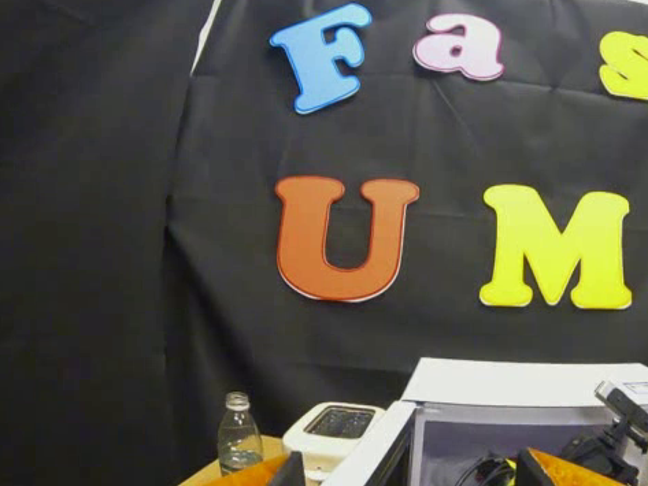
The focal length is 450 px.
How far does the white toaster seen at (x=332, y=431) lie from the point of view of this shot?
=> 52.6 centimeters.
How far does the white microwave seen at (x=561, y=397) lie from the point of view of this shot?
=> 42.2 centimeters.
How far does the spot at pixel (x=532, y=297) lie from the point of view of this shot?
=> 80.2 centimeters.
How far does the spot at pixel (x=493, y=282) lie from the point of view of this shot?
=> 82.7 centimeters.
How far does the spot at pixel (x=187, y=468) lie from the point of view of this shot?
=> 90.3 centimeters.
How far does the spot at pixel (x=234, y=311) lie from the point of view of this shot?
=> 90.1 centimeters.
